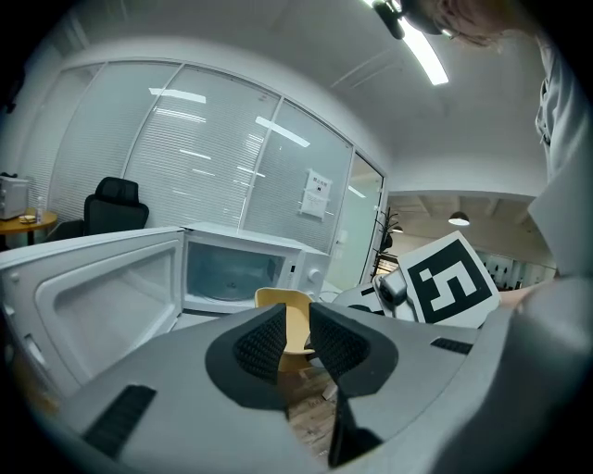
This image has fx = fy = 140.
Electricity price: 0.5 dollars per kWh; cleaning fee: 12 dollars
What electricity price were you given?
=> 0.5 dollars per kWh
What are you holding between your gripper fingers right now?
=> Nothing, as far as I can see
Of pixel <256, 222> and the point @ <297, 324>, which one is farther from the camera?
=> pixel <256, 222>
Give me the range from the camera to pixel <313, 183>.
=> approximately 1.42 m
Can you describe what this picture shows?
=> A gripper with dark fingers faces an open white microwave in an office-like room with glass partitions, a black office chair, and a black-and-white square marker on the right.
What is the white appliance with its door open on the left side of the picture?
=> A microwave oven
